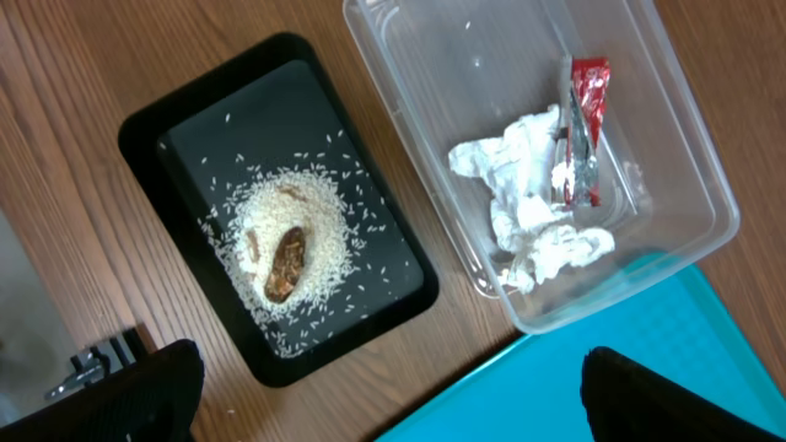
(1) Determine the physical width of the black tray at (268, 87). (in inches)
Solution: Just about 7.6 in.
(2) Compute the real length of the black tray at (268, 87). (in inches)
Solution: close to 11.1 in
